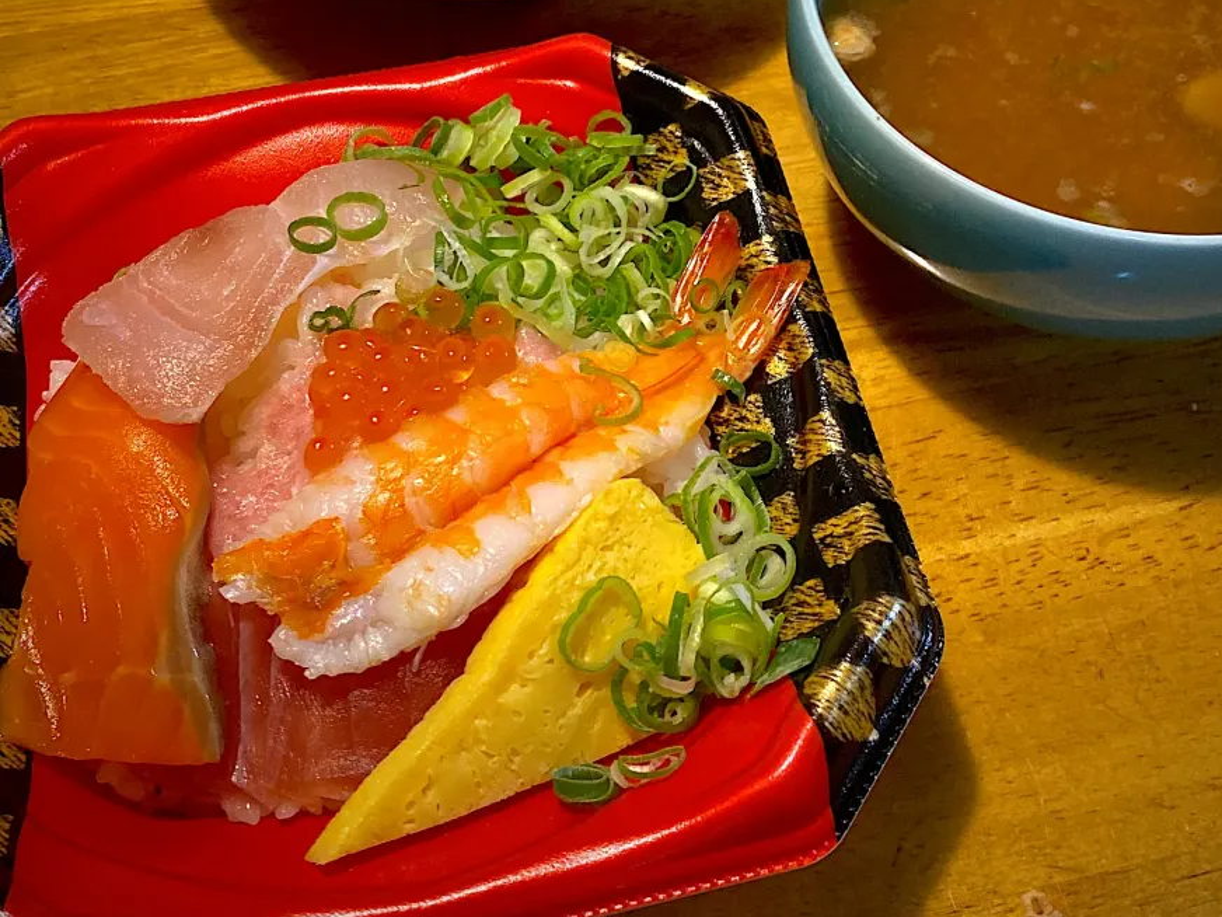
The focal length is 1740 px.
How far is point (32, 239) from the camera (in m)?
0.299
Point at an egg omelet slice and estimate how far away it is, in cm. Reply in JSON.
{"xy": [524, 682], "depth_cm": 25.1}
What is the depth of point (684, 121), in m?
0.306
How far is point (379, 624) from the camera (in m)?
0.255
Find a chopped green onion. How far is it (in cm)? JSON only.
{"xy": [582, 616], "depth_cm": 25.7}
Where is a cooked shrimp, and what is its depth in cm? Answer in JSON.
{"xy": [531, 502], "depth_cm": 26.4}
